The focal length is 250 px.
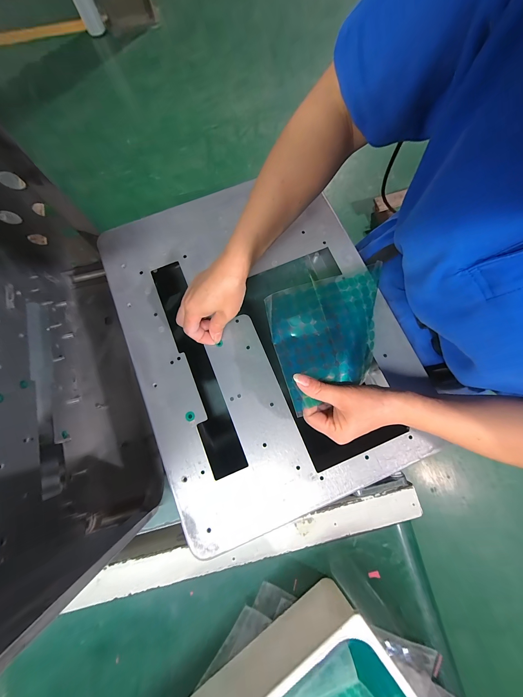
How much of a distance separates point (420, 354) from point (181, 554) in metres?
0.459

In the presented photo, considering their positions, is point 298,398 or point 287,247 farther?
point 287,247

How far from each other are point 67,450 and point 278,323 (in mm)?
403

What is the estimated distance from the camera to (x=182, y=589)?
1.268 feet

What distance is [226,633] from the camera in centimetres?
36.9

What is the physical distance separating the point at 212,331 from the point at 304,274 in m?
0.261

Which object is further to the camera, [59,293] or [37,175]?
[59,293]

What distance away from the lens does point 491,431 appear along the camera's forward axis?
0.238 meters

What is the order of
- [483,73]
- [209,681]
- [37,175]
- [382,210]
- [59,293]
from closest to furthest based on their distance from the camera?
[483,73]
[37,175]
[209,681]
[59,293]
[382,210]

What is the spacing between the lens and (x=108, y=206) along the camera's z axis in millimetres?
1414

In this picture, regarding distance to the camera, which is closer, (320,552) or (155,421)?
(155,421)

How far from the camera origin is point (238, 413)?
0.314m

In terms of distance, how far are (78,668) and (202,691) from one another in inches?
7.34

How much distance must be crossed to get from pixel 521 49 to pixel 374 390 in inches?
9.65

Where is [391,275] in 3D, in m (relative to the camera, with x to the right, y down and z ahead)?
(0.179, -0.101, 0.347)

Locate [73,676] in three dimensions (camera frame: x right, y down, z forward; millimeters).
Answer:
(-272, 474, 364)

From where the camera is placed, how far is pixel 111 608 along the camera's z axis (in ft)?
1.245

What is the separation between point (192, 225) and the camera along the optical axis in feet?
1.230

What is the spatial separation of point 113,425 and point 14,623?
240 mm

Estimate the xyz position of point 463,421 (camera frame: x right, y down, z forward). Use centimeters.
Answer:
(19.6, 7.1, 24.4)

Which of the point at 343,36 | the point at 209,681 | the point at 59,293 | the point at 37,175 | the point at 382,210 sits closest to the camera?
the point at 343,36

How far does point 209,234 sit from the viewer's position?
0.378 m

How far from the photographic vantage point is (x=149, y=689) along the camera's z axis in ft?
1.193
